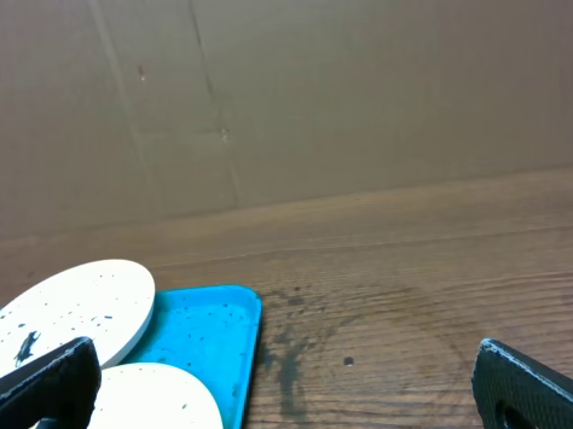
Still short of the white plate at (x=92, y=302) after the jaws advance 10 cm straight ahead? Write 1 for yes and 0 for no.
1

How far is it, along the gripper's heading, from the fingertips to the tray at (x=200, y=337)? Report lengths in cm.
~22.1 cm

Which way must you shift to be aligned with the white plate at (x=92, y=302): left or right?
left

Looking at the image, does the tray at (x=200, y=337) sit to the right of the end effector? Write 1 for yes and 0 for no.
0

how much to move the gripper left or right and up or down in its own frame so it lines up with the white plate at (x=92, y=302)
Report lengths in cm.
left 21.7 cm, down 19.9 cm

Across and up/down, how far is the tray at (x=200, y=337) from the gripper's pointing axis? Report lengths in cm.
left 8.2 cm, down 19.1 cm

